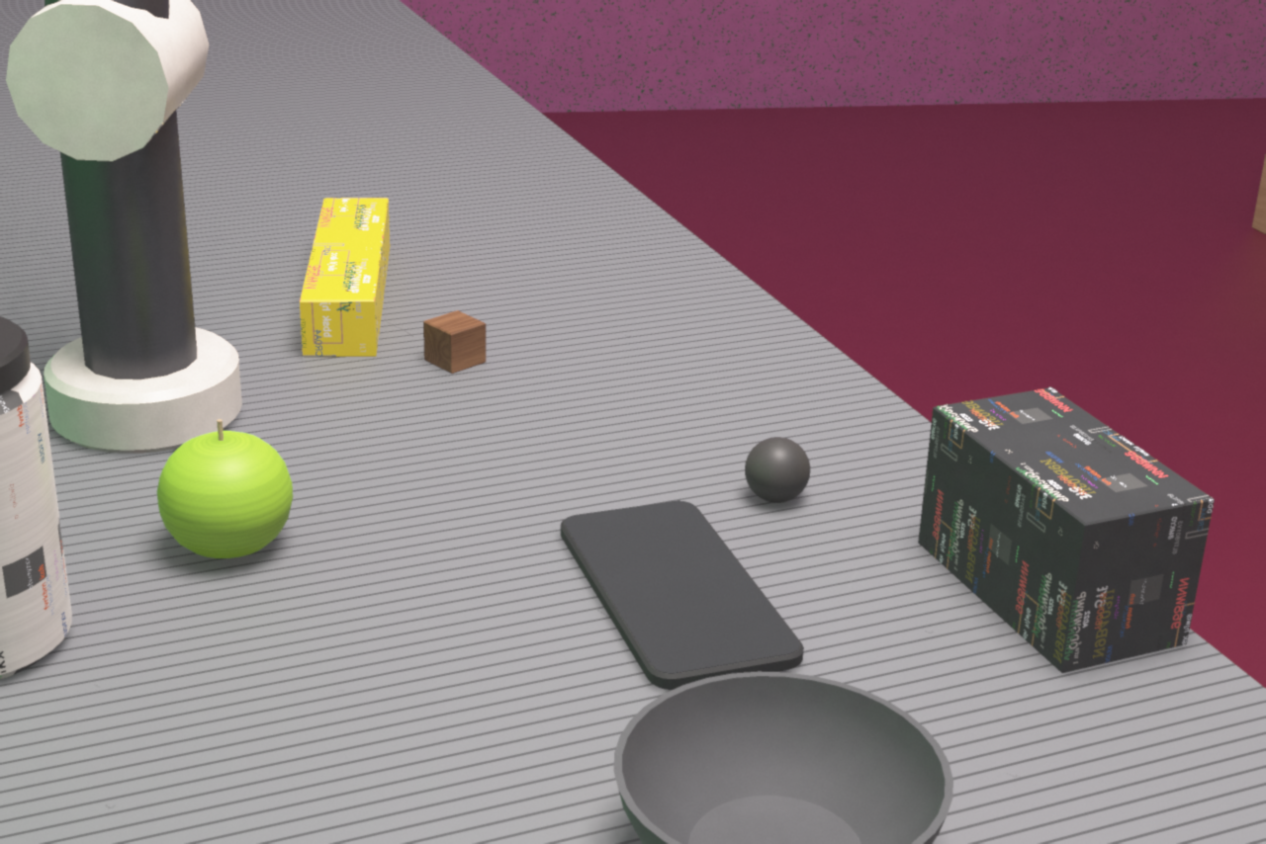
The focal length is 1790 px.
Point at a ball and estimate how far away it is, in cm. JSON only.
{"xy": [777, 469], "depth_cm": 90.1}
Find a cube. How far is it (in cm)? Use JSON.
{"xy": [454, 342], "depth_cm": 104.7}
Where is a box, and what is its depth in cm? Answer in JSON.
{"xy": [1063, 528], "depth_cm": 76.7}
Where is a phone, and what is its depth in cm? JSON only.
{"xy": [678, 594], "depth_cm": 82.1}
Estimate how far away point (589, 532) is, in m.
0.872
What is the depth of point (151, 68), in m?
0.866
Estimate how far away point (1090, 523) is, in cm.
75.3
